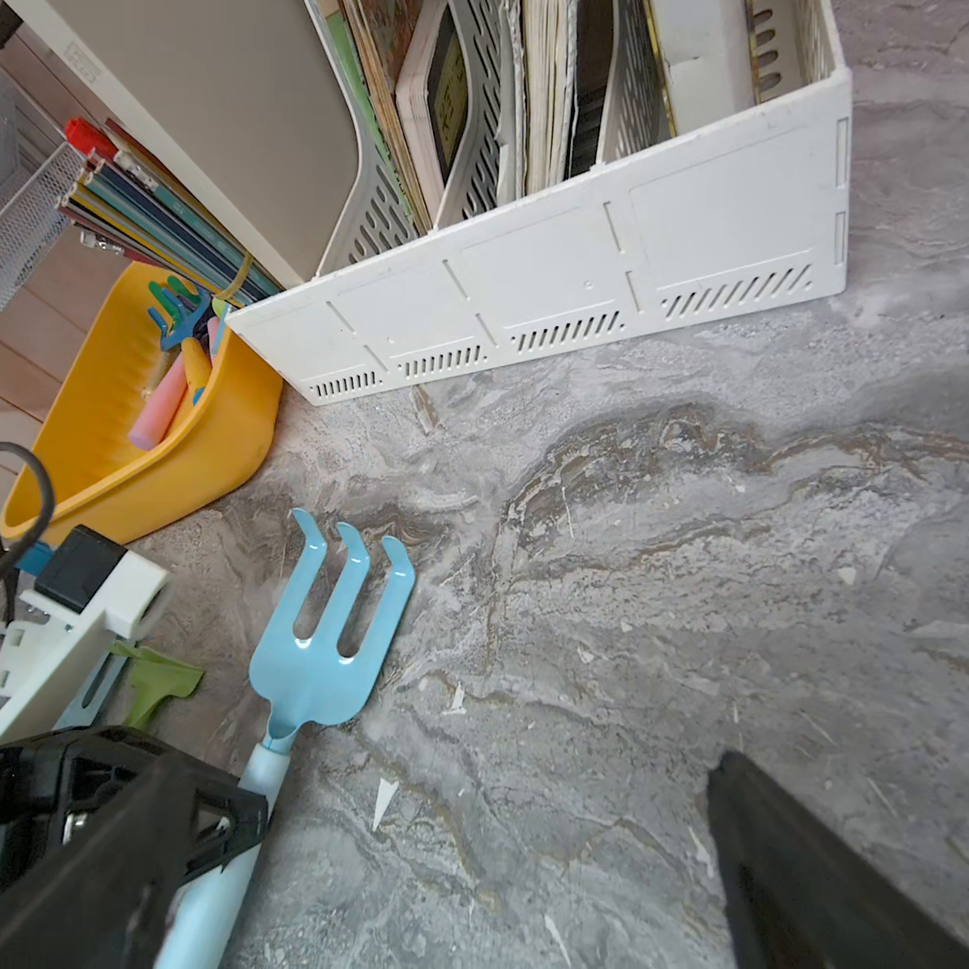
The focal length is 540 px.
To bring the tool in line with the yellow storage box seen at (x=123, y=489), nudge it left.
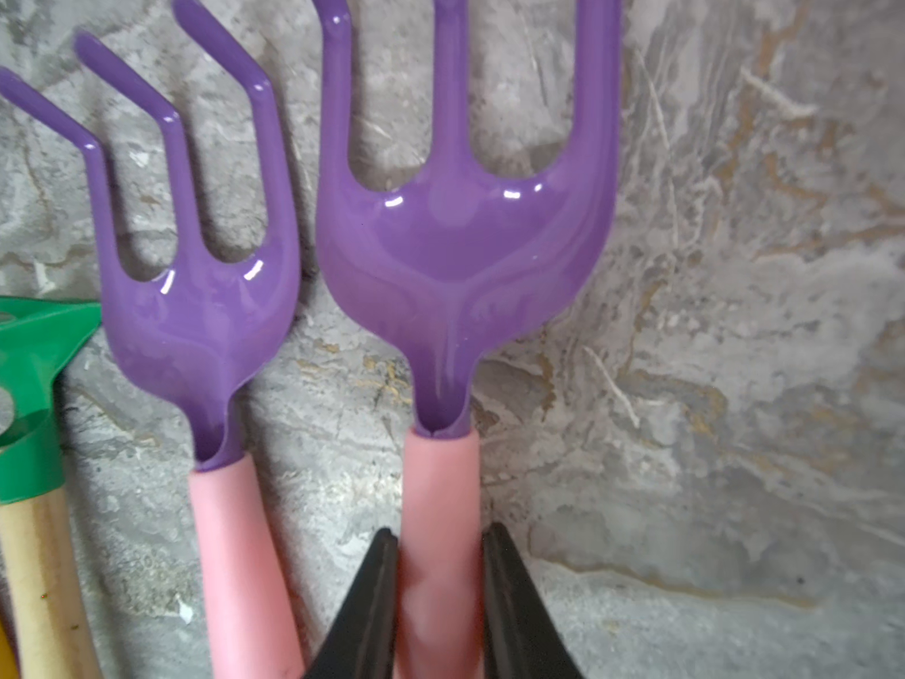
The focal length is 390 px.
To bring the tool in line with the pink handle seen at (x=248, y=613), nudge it left.
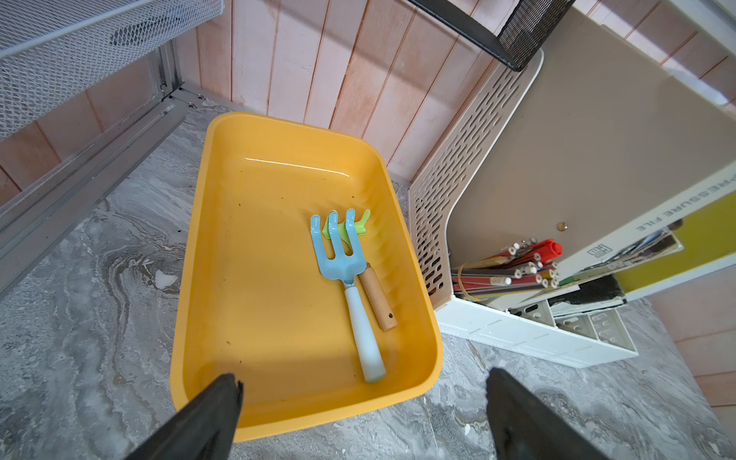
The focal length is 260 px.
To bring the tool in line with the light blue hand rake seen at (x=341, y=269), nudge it left.
